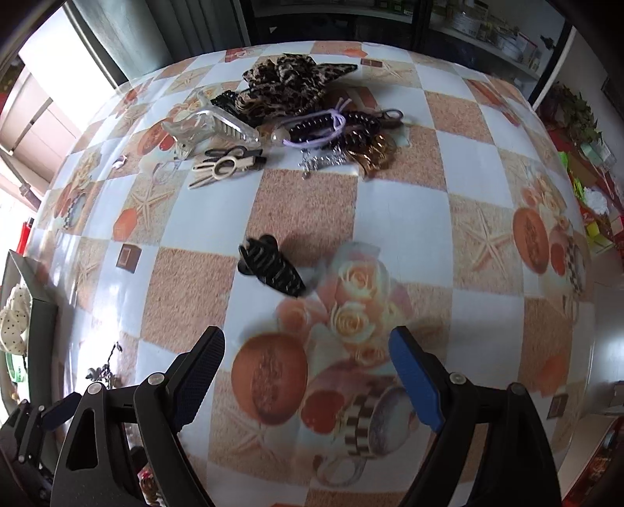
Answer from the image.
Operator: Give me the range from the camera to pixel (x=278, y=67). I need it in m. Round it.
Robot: 0.14 m
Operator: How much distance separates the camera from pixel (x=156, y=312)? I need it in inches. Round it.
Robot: 5 in
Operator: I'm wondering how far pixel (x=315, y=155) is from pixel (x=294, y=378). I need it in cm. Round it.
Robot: 14 cm
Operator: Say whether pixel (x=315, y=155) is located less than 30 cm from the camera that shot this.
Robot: yes
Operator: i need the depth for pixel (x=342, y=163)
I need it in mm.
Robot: 152 mm
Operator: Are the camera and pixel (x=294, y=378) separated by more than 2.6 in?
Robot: yes
